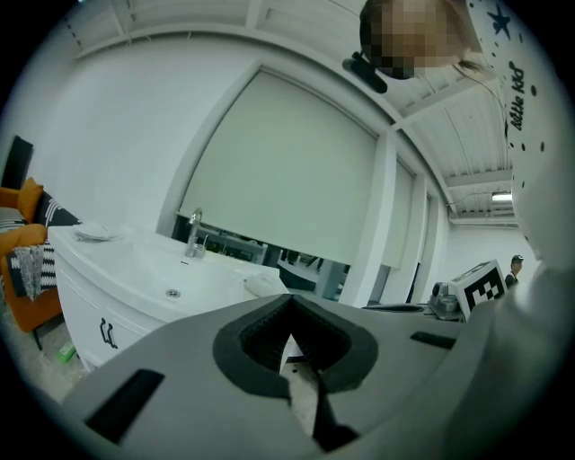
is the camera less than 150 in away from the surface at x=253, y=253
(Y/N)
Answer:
Y
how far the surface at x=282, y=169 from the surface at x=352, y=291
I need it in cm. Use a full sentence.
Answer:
The actual distance between the surface at x=282, y=169 and the surface at x=352, y=291 is close to 126.5 cm.
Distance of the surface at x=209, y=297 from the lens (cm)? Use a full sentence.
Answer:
Measured from the camera, the surface at x=209, y=297 is 39.5 cm away.
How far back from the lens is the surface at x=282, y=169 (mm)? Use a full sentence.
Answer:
From the viewpoint of this photo, the surface at x=282, y=169 is 988 mm away.
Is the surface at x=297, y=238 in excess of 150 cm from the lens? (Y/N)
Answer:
N
